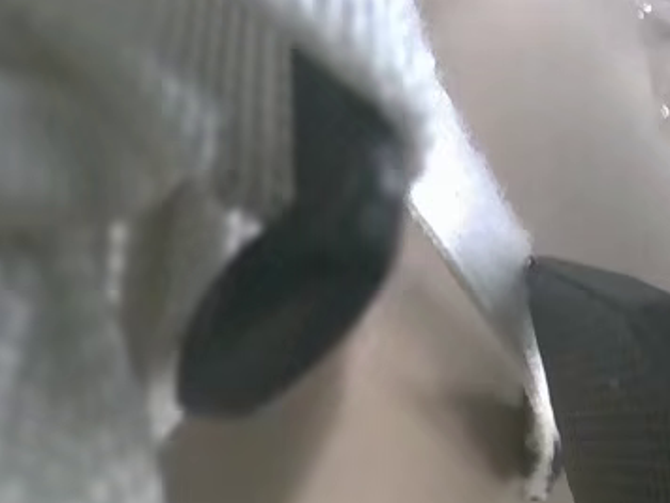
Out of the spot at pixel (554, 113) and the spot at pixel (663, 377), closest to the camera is the spot at pixel (663, 377).
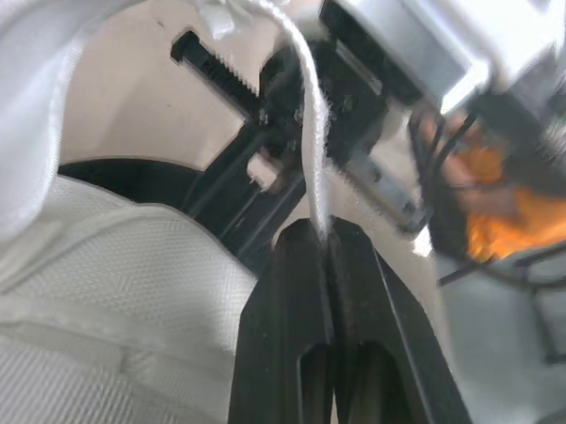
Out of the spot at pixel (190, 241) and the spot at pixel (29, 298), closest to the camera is the spot at pixel (29, 298).
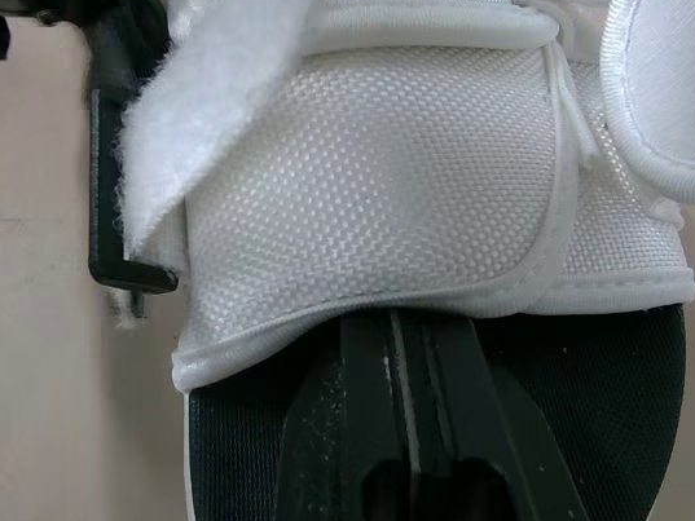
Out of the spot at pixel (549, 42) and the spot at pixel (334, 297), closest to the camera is the spot at pixel (334, 297).
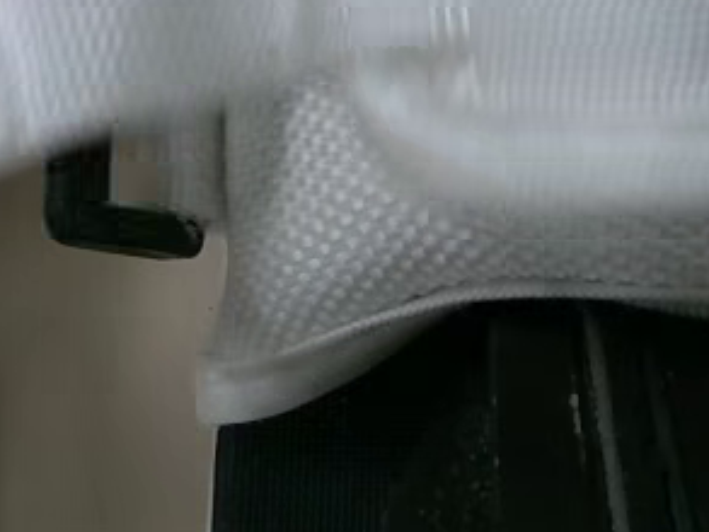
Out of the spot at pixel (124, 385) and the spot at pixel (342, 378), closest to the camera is the spot at pixel (342, 378).
